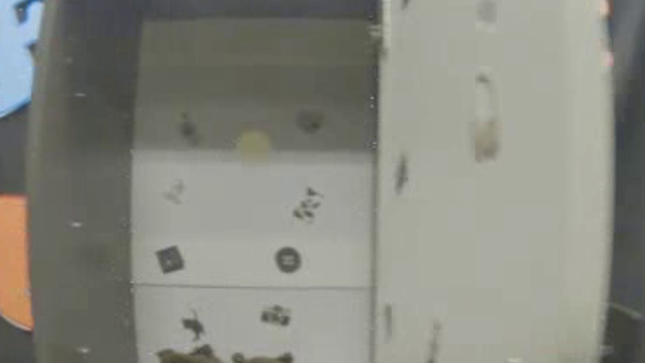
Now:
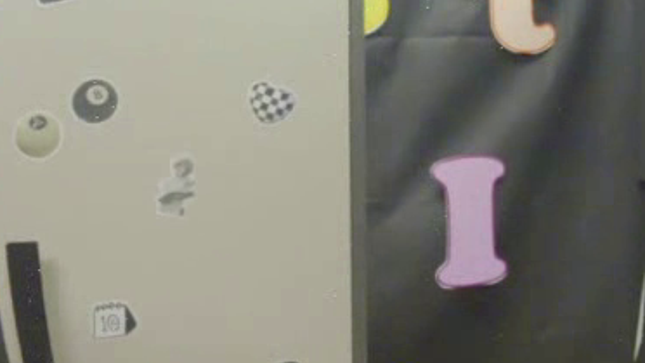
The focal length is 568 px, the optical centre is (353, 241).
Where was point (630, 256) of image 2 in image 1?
out of view
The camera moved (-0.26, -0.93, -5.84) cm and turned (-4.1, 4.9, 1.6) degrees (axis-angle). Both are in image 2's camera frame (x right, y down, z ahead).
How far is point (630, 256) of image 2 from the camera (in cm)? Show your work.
Match in image 1: out of view, so can't triangulate
Depth ≈ 122.6 cm
